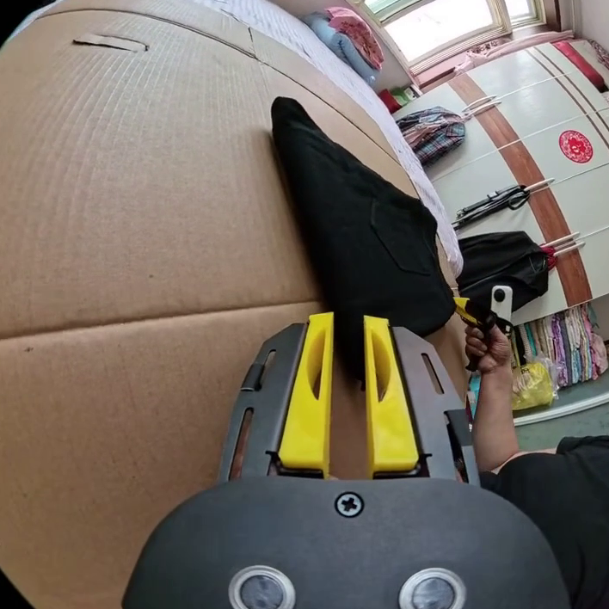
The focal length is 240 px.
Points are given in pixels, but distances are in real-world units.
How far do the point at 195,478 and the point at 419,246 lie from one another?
561 mm

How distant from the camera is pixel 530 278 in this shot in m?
1.598

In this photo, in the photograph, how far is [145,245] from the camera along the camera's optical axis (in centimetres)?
19.0

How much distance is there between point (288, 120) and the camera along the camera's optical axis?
312mm

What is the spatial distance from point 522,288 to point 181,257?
2.569 m

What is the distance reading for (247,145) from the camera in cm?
32.1

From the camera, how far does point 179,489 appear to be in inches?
5.22

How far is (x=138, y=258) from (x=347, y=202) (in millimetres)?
296

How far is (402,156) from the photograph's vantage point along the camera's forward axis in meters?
1.276

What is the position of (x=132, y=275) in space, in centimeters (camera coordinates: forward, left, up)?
(17.5, 14.3, 2.5)

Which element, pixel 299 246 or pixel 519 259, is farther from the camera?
pixel 519 259

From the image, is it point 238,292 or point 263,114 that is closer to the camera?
point 238,292

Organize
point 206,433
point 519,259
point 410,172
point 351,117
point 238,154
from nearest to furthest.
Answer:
point 206,433 < point 238,154 < point 351,117 < point 410,172 < point 519,259

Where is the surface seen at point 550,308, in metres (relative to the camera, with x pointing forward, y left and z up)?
(1.578, -2.386, 0.000)

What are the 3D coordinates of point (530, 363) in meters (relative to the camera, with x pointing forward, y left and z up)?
(1.725, -2.290, -0.587)

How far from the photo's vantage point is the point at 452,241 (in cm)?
144.0

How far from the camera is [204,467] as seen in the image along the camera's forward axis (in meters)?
0.153

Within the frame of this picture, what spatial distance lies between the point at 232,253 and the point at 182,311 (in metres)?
0.084

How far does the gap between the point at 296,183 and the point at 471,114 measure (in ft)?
10.755

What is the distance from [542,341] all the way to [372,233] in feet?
8.998

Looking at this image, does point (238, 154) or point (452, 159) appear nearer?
point (238, 154)

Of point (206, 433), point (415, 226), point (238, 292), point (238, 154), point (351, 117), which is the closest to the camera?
point (206, 433)

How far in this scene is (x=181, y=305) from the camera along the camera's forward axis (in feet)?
0.642
